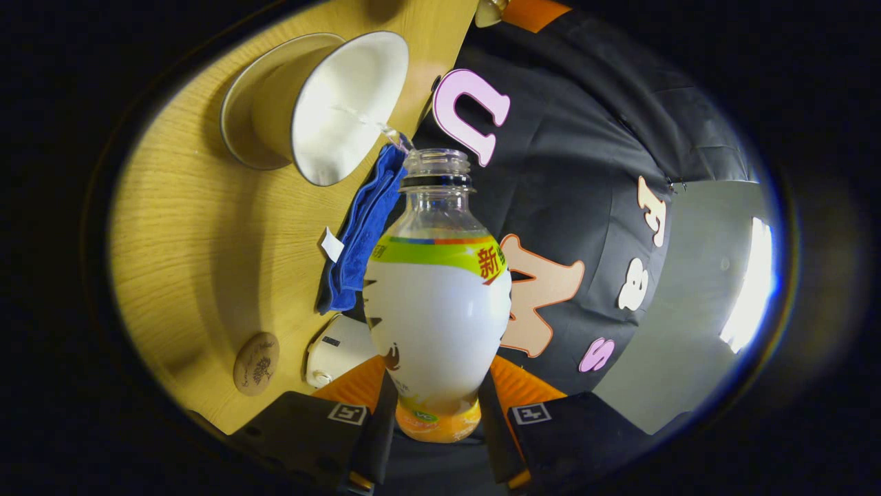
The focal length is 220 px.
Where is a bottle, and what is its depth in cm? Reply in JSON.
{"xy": [438, 274], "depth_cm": 6.9}
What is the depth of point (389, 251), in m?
0.074
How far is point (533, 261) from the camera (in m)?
0.580
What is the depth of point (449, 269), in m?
0.069
